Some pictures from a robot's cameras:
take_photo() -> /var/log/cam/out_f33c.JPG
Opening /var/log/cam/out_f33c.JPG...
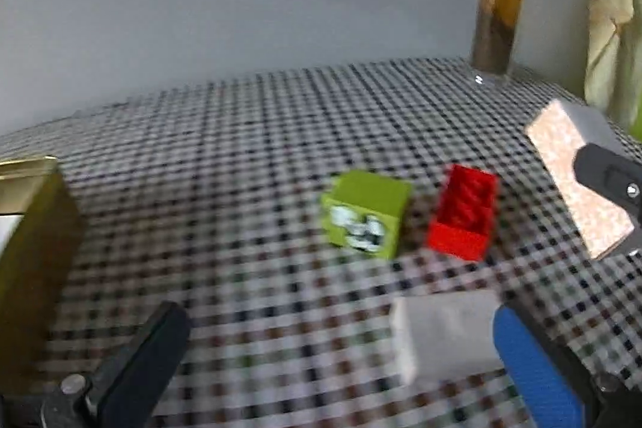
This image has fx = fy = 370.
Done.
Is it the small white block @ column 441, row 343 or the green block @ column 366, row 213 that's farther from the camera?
green block
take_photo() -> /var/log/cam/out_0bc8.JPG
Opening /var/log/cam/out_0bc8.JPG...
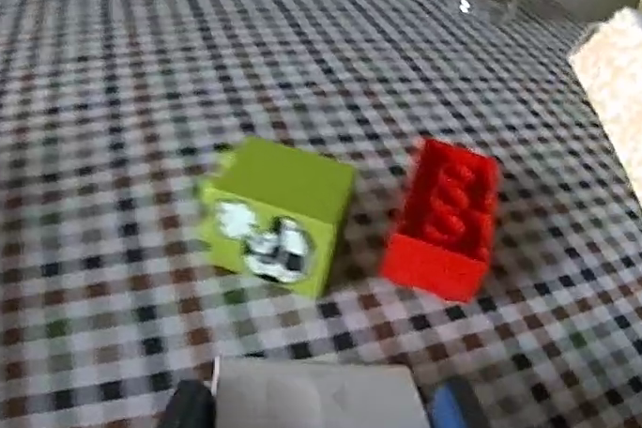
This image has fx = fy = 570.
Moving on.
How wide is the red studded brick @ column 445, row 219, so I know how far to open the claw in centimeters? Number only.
3.2
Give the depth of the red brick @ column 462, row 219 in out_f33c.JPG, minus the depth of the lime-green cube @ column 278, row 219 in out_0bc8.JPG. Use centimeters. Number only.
3.7
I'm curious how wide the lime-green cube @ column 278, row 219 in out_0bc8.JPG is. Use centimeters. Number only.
4.4
